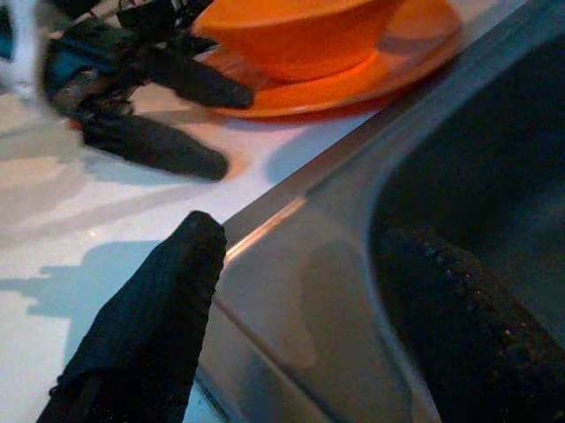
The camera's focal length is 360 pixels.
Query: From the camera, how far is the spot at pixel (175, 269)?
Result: 7.3 cm.
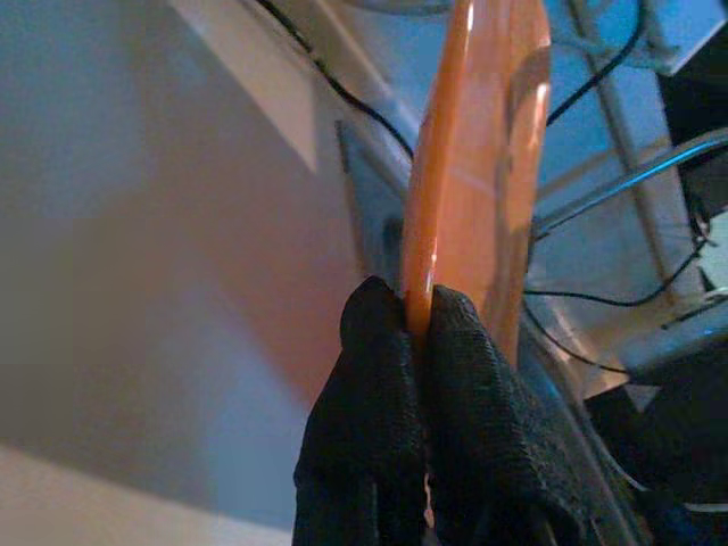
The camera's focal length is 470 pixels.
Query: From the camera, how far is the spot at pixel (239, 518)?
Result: 12.1 cm.
